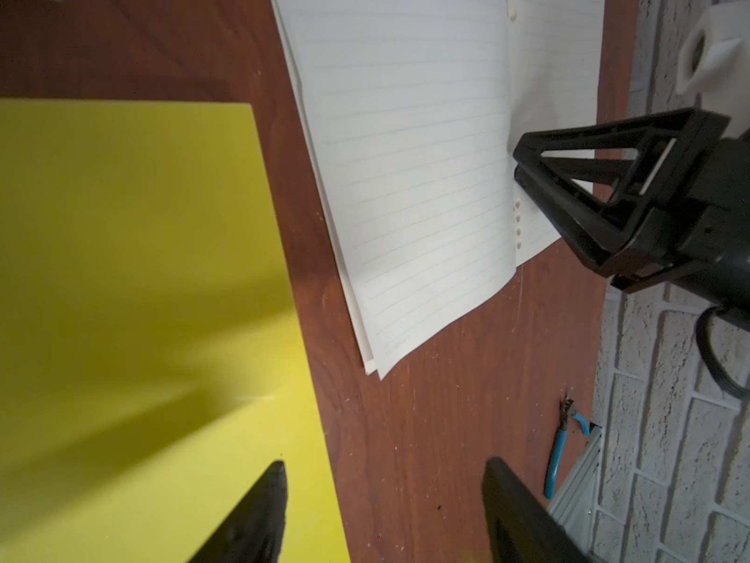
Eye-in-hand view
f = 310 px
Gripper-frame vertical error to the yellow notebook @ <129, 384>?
That's 2.1 cm up, gripper frame.

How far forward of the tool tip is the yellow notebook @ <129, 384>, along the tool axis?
1.0 cm more.

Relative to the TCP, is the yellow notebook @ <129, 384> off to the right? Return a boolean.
false

